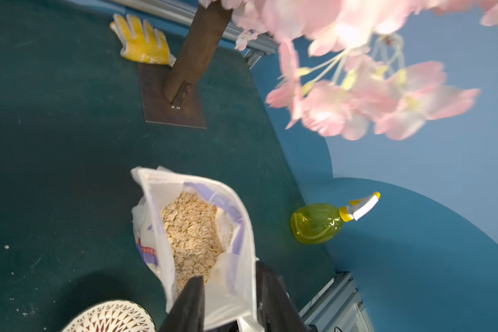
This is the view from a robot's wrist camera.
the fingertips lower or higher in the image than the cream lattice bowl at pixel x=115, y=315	higher
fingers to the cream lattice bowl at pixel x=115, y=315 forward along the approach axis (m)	0.084
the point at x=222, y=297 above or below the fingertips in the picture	below
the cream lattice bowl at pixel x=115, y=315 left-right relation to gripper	left
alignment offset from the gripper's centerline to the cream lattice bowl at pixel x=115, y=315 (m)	0.140 to the left, 0.183 down
